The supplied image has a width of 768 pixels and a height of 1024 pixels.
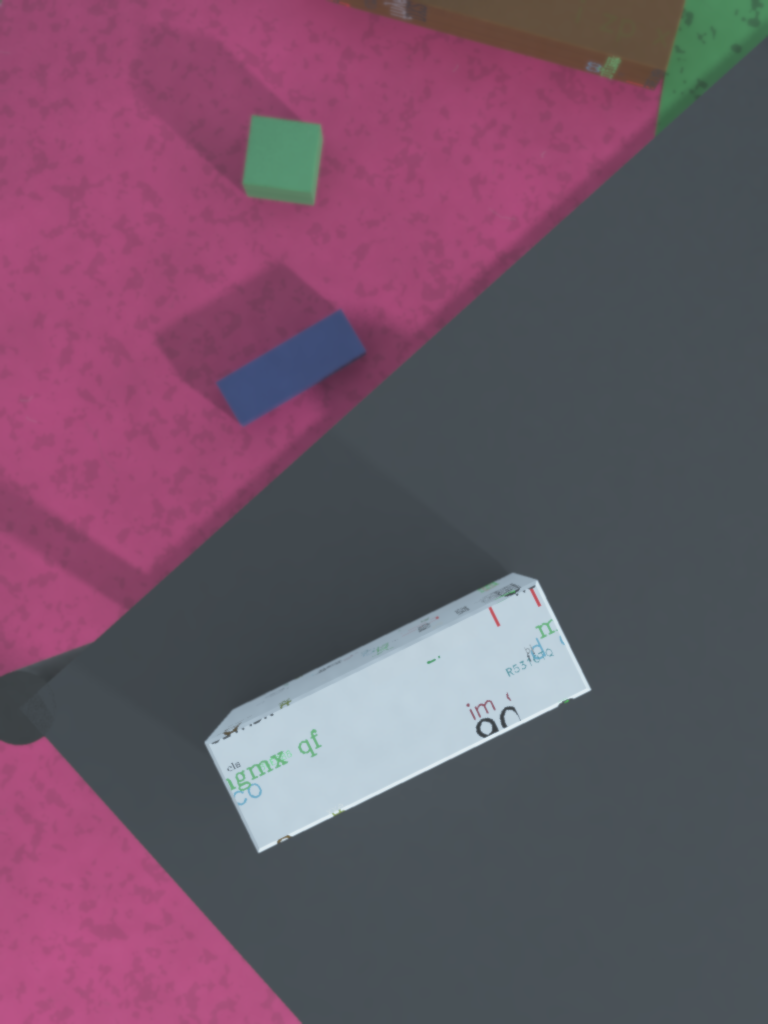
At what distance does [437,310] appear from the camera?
0.868 m

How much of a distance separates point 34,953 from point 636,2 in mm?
555

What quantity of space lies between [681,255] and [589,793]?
14.6 centimetres

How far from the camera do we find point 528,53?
864 millimetres

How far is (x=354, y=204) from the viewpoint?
0.869m

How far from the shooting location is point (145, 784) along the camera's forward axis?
1.508 feet

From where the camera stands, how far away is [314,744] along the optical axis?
38.6 cm

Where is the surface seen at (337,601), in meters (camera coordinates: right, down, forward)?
(-0.012, 0.024, 0.460)

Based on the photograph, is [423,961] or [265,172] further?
[265,172]

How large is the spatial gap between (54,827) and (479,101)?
0.424 m

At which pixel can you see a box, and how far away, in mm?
[394, 708], 386 mm

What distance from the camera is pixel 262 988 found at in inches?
34.00

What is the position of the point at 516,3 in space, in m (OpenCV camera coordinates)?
(0.064, -0.246, 0.831)

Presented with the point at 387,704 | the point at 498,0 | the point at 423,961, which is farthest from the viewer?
the point at 498,0

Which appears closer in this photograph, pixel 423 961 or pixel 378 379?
pixel 423 961

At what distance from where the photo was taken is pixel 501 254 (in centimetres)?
86.9

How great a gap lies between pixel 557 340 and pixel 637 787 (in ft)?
0.399

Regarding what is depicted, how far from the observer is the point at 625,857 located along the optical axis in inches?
18.09
